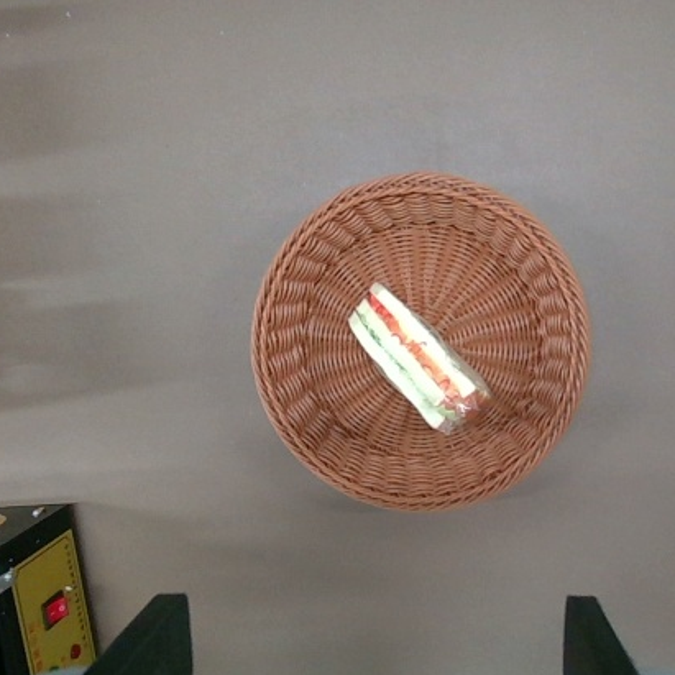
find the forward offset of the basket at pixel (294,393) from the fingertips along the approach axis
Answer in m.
Roughly 0.425 m.
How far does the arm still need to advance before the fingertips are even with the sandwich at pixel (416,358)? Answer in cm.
Close to 35.4 cm.
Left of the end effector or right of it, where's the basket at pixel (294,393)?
The answer is left.
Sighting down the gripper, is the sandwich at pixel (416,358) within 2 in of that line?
yes
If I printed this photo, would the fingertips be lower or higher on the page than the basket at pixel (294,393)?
The fingertips are lower in the photo.
